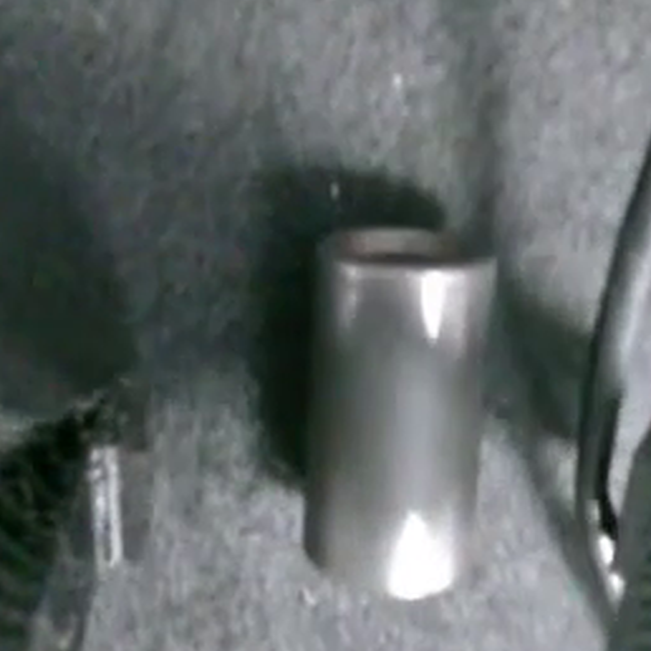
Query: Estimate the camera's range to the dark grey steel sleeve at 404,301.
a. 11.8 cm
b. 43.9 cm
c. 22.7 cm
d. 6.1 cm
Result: a
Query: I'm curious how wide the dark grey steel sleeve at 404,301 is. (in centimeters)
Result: 1.9 cm
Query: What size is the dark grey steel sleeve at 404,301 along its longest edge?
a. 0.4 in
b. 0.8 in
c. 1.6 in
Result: c
